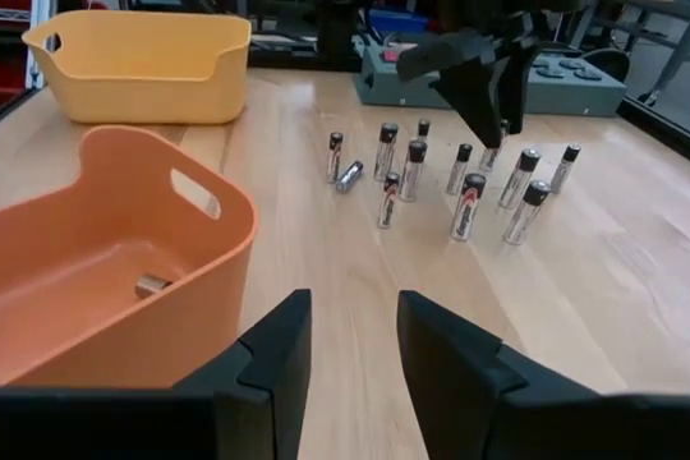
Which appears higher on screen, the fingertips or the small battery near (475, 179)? In the 2D image, the small battery near (475, 179) appears higher than the fingertips.
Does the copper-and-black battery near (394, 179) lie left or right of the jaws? Right!
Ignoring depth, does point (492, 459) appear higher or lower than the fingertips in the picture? Point (492, 459) is lower in the picture.
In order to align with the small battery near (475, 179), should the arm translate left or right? I'd say right.
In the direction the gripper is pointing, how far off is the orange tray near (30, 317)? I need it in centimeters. 9.6cm forward.
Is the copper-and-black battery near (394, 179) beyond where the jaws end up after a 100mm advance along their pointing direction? yes
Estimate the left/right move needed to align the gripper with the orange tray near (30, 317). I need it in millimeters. Something like 167mm left.
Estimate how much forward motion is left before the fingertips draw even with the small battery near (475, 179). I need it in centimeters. Looks like 18.2cm.
